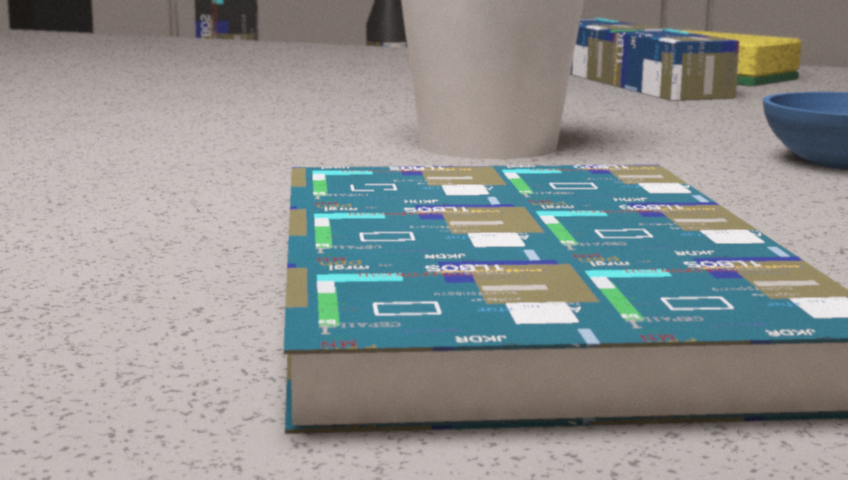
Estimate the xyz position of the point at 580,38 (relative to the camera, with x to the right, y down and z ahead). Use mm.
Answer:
(107, -138, 843)

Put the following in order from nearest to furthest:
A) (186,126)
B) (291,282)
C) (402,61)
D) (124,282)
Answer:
1. (291,282)
2. (124,282)
3. (186,126)
4. (402,61)

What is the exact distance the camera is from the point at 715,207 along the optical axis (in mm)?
370

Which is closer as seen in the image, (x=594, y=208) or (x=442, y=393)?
(x=442, y=393)

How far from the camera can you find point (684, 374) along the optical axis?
25.2cm

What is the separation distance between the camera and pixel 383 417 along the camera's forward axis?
24.8 centimetres

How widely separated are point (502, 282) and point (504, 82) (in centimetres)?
25.4

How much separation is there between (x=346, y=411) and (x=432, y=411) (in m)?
0.017

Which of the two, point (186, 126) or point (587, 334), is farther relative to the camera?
point (186, 126)

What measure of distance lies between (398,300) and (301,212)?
91 mm

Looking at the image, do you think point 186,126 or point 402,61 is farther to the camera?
point 402,61

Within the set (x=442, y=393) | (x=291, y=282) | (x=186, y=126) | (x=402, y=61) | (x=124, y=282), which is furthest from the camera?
(x=402, y=61)

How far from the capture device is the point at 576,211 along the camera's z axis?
363mm

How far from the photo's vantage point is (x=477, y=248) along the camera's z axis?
1.047ft

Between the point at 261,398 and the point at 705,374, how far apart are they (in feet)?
0.306

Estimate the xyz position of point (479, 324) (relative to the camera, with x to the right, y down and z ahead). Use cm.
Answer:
(1.2, 1.8, 25.8)

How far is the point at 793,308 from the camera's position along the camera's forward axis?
0.271 metres

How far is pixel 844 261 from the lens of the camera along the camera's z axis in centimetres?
37.9

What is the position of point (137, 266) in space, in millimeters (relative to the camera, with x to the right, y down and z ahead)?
(-85, 8, 365)

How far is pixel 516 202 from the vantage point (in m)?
0.374

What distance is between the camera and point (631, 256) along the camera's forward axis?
0.313m

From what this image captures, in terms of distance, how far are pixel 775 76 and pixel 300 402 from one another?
650 millimetres
